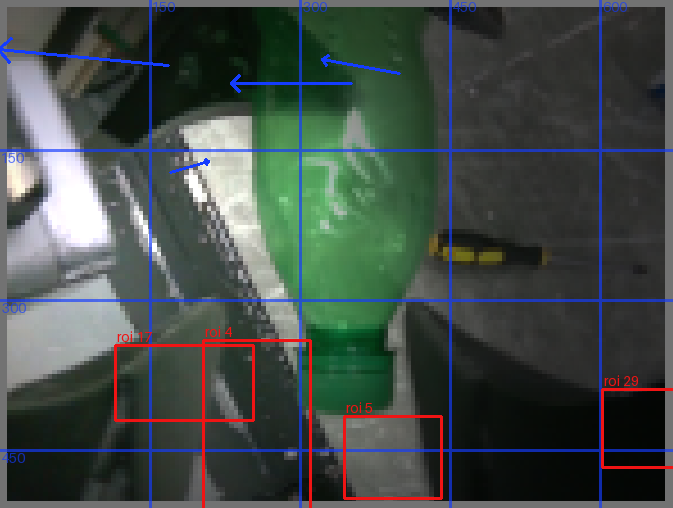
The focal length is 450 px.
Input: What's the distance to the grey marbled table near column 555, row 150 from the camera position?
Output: The depth is 40.1 centimetres.
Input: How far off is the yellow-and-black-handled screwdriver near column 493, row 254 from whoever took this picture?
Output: It's roughly 38.3 centimetres from the lens.
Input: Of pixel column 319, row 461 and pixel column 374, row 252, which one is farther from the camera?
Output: pixel column 319, row 461
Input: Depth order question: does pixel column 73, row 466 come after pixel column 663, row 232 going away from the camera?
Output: no
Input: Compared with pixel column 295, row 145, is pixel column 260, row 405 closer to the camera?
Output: no
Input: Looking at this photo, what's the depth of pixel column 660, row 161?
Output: 40.1 centimetres or so.
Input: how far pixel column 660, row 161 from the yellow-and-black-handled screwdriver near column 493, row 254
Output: Close to 17.9 centimetres.
